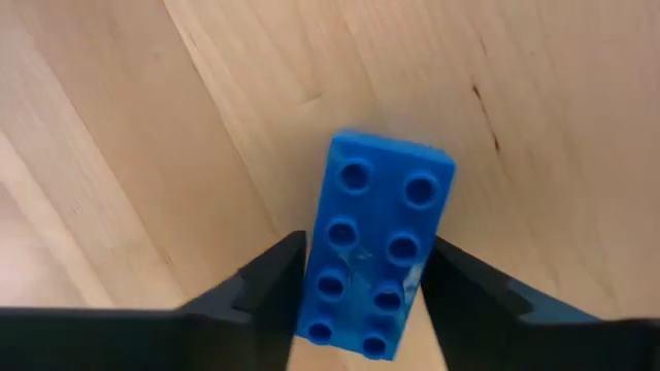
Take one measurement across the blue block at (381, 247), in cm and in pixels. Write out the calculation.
Physical span ≈ 3.0 cm
Endpoints: (315, 230), (426, 259)
Span in pixels = sqrt((426 - 315)^2 + (259 - 230)^2) = 115 px
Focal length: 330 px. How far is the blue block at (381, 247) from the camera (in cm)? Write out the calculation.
Distance from the camera = focal length * physical span / span in pixels = 330 * 3.0 / 115 = 8.6 cm
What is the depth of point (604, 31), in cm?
9.9
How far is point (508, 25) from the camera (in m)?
0.103
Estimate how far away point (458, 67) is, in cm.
10.9
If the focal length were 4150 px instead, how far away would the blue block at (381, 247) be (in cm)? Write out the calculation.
Distance from the camera = focal length * physical span / span in pixels = 4150 * 3.0 / 115 = 108.3 cm
